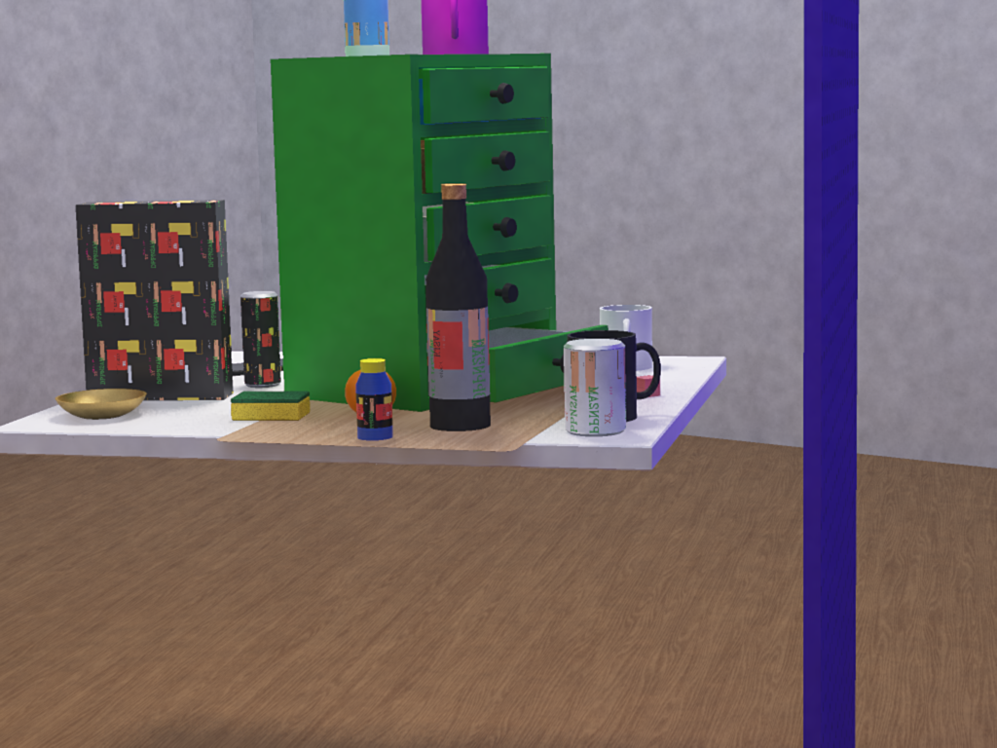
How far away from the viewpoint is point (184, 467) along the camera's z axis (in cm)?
542.5

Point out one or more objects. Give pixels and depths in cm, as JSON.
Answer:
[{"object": "sponge", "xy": [270, 405], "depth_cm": 244.9}]

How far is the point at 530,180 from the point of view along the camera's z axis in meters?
2.630

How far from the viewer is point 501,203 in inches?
101.62

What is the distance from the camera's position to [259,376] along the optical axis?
2716 millimetres

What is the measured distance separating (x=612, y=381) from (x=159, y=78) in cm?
426.7

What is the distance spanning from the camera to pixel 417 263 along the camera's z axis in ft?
8.081

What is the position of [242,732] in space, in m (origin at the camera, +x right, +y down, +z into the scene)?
(-0.429, 0.602, 3.198)

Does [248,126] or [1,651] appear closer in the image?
[1,651]

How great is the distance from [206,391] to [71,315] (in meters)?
3.536

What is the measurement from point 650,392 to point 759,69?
317.1 centimetres

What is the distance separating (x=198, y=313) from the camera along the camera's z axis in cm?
260.8

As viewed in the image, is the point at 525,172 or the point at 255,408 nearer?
the point at 255,408

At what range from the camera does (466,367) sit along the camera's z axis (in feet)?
7.668

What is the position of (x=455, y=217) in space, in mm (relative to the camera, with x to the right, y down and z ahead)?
(-53, -191, 2330)

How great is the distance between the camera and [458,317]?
7.632 ft

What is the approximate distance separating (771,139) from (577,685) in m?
2.448

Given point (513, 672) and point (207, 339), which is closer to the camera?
point (207, 339)
